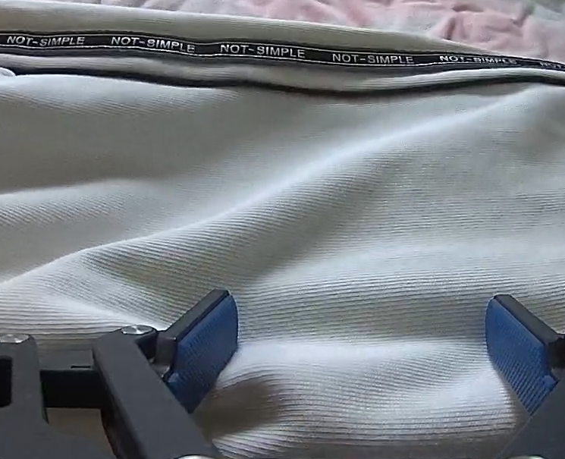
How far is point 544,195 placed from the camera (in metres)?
0.20

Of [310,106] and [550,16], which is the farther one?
[550,16]

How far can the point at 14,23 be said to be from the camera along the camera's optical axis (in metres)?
0.26

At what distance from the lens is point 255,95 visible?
0.26m

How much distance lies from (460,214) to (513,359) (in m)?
0.08

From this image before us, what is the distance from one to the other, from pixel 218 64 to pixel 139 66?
1.51 inches

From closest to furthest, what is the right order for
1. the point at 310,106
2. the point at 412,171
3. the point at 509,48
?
the point at 412,171 → the point at 310,106 → the point at 509,48

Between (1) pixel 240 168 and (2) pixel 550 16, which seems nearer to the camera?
(1) pixel 240 168

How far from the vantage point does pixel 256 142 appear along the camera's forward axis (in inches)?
9.58

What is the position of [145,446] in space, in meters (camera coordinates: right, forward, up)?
(-0.019, 0.071, -0.029)

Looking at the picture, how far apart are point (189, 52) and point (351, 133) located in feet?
0.30

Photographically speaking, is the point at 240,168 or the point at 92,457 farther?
the point at 240,168

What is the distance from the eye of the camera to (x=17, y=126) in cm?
21.7

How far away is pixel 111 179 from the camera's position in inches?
8.76

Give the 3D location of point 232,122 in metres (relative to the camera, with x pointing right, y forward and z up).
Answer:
(-0.023, 0.248, 0.047)

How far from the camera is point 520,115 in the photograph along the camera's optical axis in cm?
22.4

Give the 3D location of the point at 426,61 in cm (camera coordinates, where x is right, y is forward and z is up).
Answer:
(7.2, 27.2, 8.5)

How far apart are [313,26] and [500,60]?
10.1 cm

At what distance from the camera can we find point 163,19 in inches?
10.38

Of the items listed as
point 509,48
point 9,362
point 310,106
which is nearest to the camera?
point 9,362

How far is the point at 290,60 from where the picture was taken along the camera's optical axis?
0.876 ft

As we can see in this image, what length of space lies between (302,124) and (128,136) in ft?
0.25

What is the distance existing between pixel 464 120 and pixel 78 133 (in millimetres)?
163
